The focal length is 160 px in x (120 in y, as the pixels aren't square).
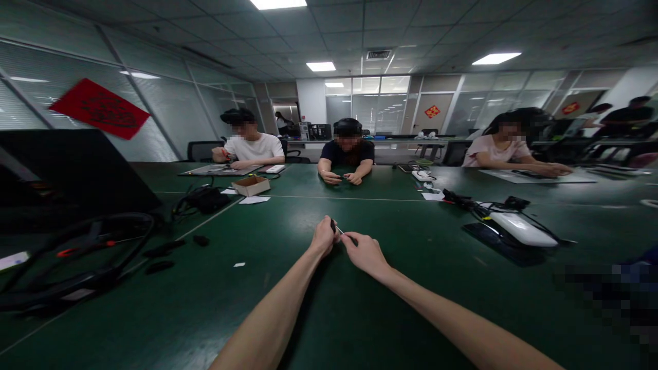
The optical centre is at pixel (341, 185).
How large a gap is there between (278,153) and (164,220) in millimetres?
996

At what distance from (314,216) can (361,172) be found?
46.7cm

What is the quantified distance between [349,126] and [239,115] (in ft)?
2.63

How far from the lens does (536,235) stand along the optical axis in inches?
16.96

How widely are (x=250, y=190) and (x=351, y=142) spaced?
68.9cm

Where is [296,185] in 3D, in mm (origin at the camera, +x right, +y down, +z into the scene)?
(-238, 0, 843)

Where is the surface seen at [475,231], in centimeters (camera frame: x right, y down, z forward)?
(40.1, 18.2, 47.8)

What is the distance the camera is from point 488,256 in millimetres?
387

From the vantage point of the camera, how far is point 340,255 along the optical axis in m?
0.40

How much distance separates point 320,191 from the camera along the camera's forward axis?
2.588 feet

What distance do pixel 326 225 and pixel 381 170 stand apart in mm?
798

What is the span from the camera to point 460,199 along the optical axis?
635 millimetres

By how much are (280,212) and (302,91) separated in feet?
19.56

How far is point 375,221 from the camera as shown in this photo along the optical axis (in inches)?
20.92

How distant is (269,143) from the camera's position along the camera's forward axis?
136.7cm

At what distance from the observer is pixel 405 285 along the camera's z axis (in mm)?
255

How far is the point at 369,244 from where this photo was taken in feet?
1.09

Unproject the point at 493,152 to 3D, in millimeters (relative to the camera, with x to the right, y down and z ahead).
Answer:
(1223, -352, 1281)

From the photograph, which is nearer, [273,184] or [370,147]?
[273,184]
